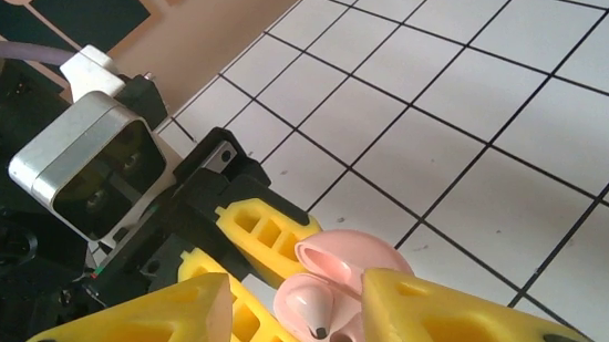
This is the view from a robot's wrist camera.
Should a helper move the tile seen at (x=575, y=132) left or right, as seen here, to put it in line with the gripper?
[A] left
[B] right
[A]
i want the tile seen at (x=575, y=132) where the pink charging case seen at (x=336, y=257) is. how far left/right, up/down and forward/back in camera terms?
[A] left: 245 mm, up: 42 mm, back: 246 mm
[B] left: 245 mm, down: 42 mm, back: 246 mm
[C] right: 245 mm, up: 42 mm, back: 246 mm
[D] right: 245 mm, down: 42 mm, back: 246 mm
[B]
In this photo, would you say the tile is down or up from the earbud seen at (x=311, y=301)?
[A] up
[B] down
[A]
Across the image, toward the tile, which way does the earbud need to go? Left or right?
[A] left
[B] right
[B]
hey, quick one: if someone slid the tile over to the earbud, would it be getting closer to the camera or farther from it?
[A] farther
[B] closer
[B]
